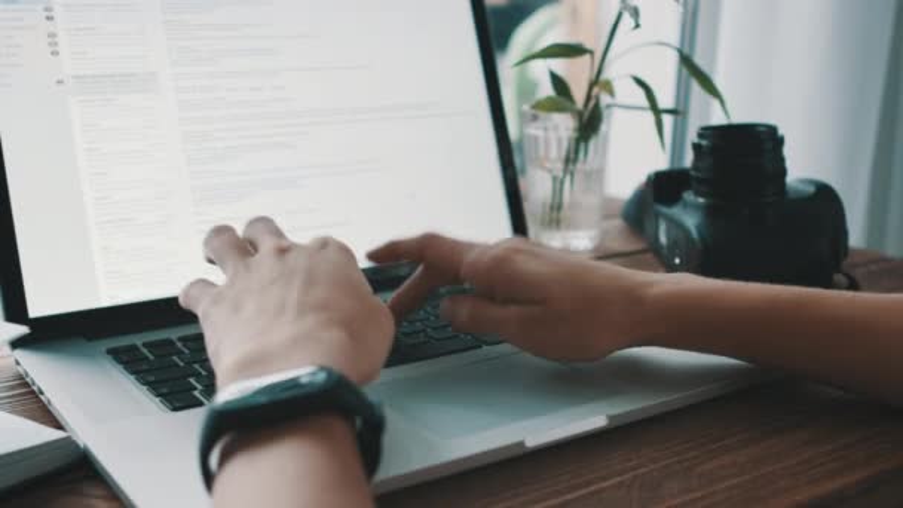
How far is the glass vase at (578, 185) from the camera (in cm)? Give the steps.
Endpoints: (567, 114), (558, 248)
Real size ≈ 15.6 cm
Size in the image = √((567 − 558)² + (248 − 114)²) = 134 px
Focal length ≈ 800 px
Distance = focal length × real size ÷ size in the image = 800 × 15.6 ÷ 134 = 93.1 cm
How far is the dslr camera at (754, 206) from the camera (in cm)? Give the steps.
Endpoints: (623, 207), (847, 227)
Real size ≈ 20.4 cm
Size in the image = √((847 − 623)² + (227 − 207)²) = 225 px
Distance = focal length × real size ÷ size in the image = 800 × 20.4 ÷ 225 = 72.5 cm
